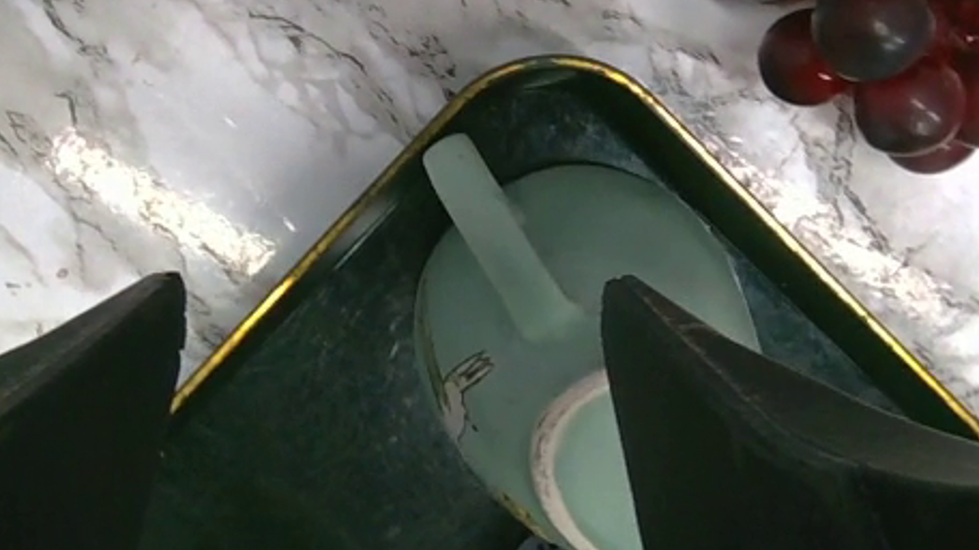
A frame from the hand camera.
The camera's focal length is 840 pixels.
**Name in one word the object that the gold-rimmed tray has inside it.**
Mug

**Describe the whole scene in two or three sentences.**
A pale green mug with a handle lies in a dark green tray with a gold rim, between two dark gripper fingers. The tray sits on a white surface with grey marble veining. A bunch of dark red grapes, real or artificial, is in the top right corner.

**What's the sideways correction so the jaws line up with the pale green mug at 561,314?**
My estimate is 3.3 cm to the right.

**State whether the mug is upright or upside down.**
Upside down

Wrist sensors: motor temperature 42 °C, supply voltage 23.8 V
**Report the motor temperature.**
42 °C

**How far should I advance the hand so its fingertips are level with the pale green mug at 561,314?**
About 0.6 cm, forward only.

